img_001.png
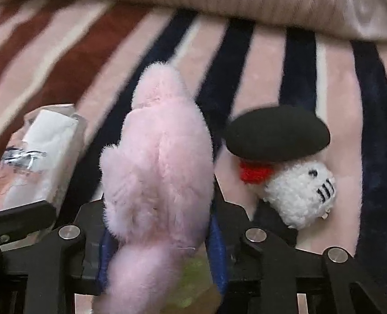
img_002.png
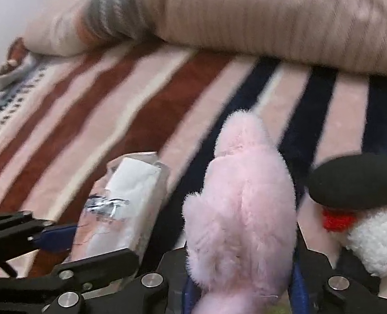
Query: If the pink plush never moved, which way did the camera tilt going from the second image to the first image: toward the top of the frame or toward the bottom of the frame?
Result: Toward the bottom of the frame
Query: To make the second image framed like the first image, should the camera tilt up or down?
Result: Down
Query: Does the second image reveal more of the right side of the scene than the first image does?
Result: No
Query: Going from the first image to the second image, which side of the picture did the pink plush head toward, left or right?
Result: Right
